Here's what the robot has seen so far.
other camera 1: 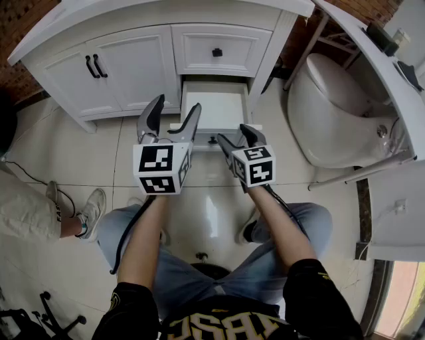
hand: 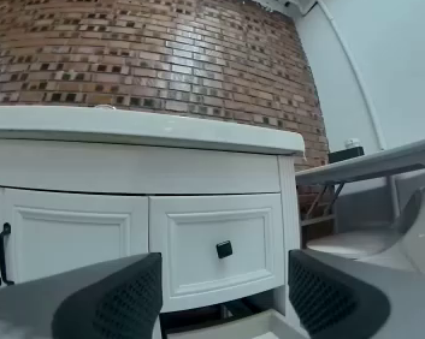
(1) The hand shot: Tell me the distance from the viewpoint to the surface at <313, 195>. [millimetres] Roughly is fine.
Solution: 1044 mm
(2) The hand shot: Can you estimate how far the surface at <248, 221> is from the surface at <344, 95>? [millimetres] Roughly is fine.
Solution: 1253 mm
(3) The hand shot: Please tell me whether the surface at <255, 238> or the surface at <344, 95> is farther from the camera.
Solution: The surface at <344, 95>
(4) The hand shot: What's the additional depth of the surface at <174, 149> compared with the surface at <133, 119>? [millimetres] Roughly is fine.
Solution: 53 mm
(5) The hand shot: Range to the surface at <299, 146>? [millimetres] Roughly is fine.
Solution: 410 mm
